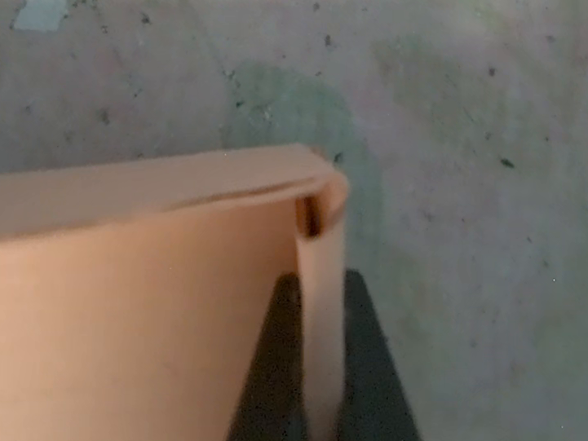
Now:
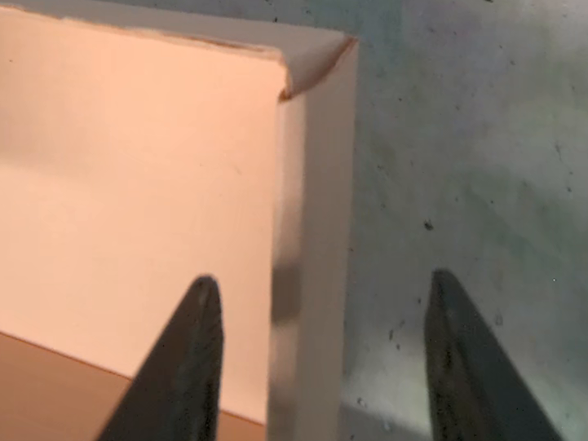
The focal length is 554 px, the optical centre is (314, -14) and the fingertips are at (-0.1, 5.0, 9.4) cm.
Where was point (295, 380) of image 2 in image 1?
out of view
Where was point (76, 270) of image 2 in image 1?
out of view
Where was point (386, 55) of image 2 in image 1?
[363, 264]
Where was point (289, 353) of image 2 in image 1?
out of view
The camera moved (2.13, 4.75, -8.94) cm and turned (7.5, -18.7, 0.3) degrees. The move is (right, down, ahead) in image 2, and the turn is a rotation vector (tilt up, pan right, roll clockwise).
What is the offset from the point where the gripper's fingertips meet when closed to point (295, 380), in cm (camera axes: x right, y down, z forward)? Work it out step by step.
Same point in image 1: out of view, so can't triangulate
Estimated depth ≈ 9.1 cm
Right of the camera ≈ -0.3 cm
Down from the camera ≈ 6.0 cm
Offset = (right, down, depth) − fingertips = (-0.3, 6.0, 9.1) − (-0.1, 5.0, 9.4) = (-0.2, 1.0, -0.3) cm
Between the fingers? yes
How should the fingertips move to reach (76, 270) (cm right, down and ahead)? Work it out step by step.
Same point in image 1: out of view, so can't triangulate
Estimated depth ≈ 16.0 cm
Right of the camera ≈ -6.9 cm
Down from the camera ≈ 7.7 cm
Offset = (right, down, depth) − fingertips = (-6.9, 7.7, 16.0) − (-0.1, 5.0, 9.4) = (-6.8, 2.7, 6.6) cm
Between the fingers? no
